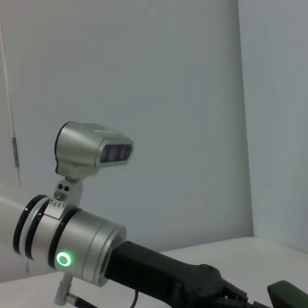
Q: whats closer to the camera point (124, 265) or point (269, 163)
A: Point (124, 265).
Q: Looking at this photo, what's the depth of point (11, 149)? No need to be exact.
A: About 797mm.
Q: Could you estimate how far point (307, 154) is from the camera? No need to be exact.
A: About 768mm.
